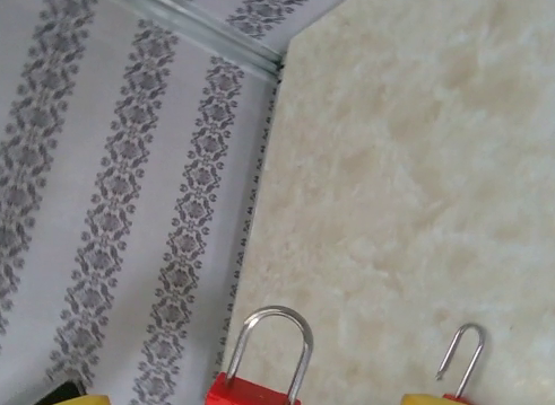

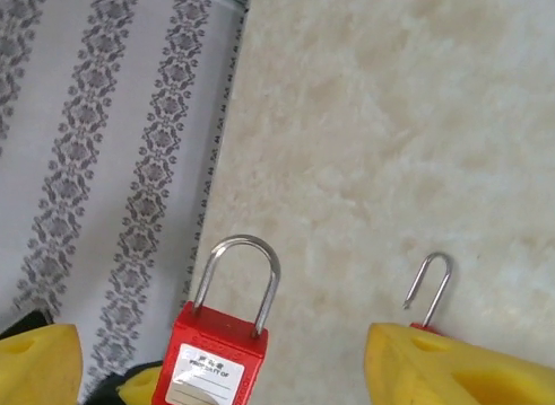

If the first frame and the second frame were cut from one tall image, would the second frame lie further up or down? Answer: down
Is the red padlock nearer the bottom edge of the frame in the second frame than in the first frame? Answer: no
